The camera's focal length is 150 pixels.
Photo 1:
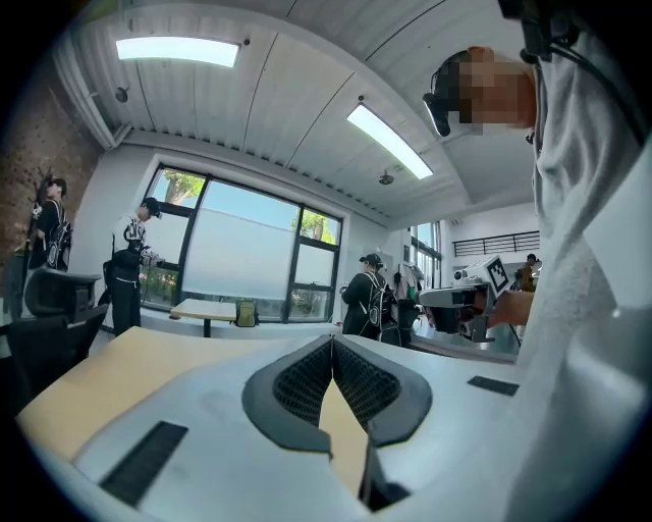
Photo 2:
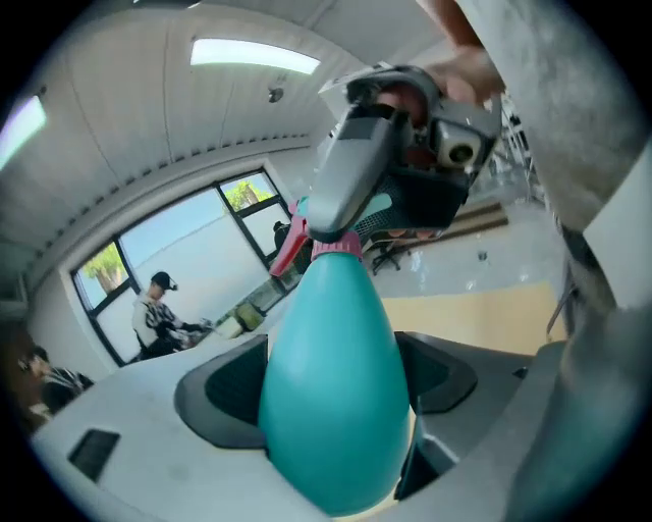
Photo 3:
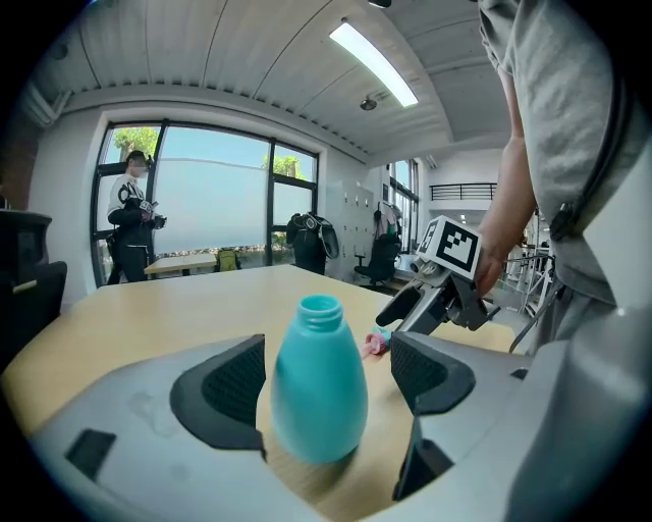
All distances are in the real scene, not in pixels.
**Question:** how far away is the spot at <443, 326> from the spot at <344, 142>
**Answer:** 3.44 metres

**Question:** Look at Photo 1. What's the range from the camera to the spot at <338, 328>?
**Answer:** 2.64 metres

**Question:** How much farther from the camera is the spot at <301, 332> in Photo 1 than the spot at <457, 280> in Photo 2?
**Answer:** 0.73 metres

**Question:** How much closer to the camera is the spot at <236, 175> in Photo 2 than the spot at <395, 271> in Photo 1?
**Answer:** 1.44 metres

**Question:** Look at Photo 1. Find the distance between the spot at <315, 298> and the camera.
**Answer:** 2.90 metres

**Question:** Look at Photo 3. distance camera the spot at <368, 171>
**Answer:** 3.35 metres

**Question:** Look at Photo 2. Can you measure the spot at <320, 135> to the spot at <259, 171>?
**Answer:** 1.50 metres

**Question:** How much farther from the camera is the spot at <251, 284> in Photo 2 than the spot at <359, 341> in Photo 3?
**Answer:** 1.95 metres

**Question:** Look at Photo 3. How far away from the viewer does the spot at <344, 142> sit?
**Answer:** 2.62 metres

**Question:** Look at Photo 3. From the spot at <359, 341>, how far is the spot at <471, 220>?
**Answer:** 9.21 metres

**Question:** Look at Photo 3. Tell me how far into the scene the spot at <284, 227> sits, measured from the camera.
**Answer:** 2.55 metres

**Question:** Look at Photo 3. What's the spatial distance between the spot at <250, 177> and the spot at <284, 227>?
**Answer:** 0.99 metres

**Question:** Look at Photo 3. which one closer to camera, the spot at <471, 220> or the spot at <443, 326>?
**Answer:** The spot at <443, 326>

